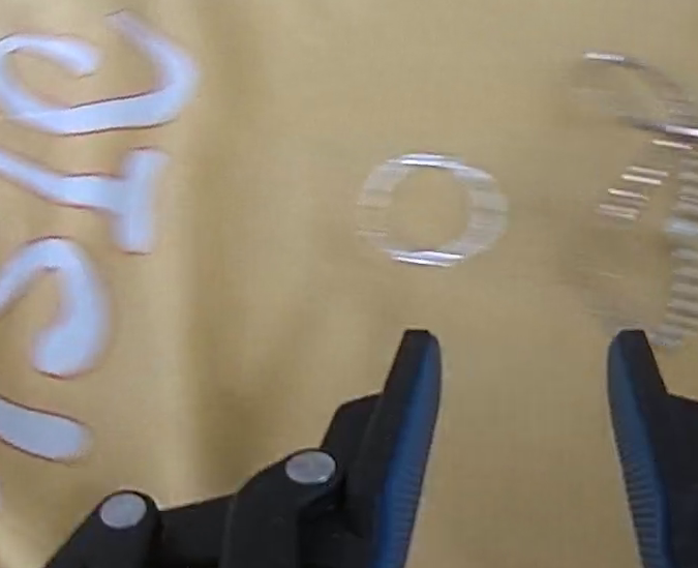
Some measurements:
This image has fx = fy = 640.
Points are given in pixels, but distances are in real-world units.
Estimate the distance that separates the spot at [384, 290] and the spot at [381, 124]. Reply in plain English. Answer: Straight line: 6.0 centimetres.
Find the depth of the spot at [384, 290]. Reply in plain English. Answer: Roughly 18.2 centimetres from the viewpoint.
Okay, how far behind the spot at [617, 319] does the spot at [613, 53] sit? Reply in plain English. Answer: About 3.8 centimetres.
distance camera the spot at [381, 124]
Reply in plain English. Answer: About 20.7 centimetres.
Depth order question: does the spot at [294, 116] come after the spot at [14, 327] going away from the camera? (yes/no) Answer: yes
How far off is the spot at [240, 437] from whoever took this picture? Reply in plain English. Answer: Its depth is about 16.6 centimetres.
